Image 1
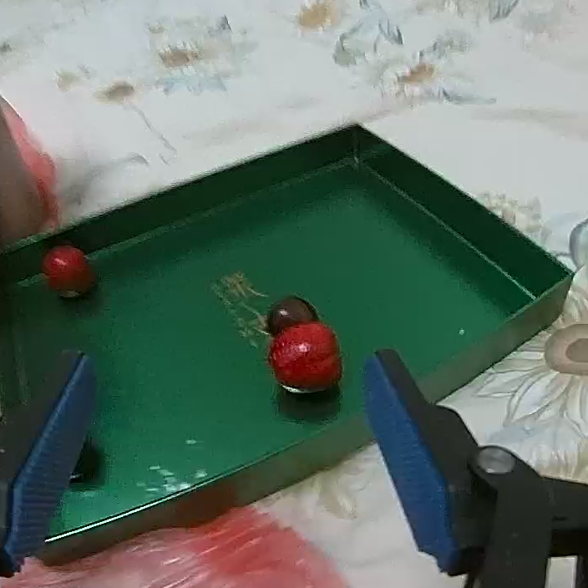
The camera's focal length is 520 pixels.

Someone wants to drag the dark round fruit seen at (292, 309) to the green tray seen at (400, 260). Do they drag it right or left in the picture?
right
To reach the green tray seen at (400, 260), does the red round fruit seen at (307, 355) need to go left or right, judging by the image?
right
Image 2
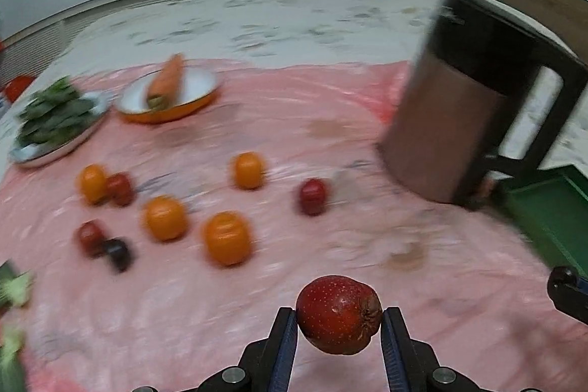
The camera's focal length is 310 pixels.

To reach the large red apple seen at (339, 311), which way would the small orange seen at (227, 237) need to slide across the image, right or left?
right
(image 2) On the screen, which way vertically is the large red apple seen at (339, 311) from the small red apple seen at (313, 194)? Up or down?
down
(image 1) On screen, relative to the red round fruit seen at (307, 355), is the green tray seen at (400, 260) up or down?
up
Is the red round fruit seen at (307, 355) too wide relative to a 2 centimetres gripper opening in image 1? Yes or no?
Yes.
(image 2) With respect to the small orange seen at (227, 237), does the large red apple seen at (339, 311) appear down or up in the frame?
down
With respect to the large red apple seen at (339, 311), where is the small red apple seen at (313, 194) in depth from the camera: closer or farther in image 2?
farther
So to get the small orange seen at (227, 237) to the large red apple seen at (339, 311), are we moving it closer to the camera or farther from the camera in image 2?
closer
